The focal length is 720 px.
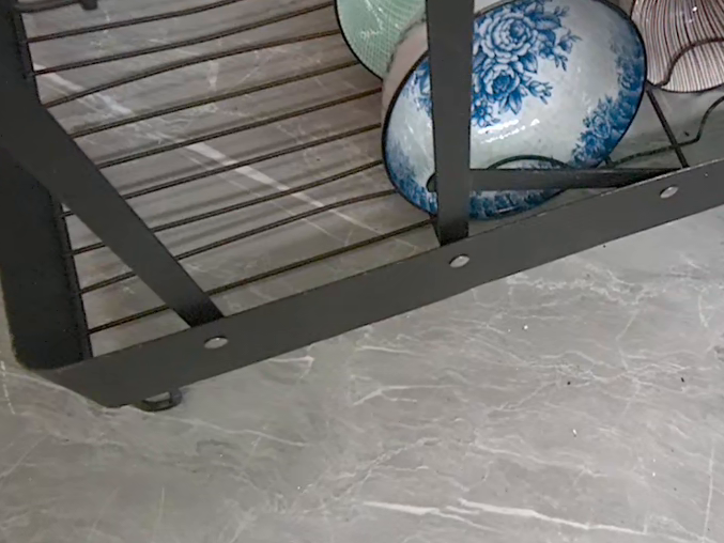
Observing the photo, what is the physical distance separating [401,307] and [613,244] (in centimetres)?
11.4

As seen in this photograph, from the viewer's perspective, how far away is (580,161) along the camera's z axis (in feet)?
1.108

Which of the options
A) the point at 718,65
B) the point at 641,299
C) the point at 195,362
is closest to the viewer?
the point at 195,362

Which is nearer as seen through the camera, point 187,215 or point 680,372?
point 680,372

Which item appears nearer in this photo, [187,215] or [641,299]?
[641,299]

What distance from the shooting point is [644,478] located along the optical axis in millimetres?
305

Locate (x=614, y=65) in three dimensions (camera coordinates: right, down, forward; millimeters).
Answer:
(112, -86, 307)

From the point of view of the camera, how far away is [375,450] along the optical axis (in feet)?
1.079

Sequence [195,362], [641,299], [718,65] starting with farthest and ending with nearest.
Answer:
[718,65] > [641,299] > [195,362]

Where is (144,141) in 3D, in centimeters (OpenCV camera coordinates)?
(-9.6, -5.8, 39.7)

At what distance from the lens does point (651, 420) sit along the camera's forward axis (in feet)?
1.029

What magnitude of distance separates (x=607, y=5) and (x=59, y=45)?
11.05 inches

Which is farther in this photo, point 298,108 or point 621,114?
point 298,108

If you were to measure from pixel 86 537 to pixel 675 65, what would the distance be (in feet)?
1.119

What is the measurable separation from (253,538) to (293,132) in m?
0.183

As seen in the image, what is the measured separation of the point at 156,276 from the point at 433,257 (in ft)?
0.311

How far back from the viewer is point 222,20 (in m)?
0.417

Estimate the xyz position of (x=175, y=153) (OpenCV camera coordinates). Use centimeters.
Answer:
(-8.2, -5.3, 39.3)

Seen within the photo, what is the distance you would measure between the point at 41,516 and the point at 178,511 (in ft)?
0.172

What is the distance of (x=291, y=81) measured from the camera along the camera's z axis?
0.400m

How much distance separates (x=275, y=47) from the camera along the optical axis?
408 mm

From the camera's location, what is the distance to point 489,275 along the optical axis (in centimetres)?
31.7

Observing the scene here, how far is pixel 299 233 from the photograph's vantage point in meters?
0.369
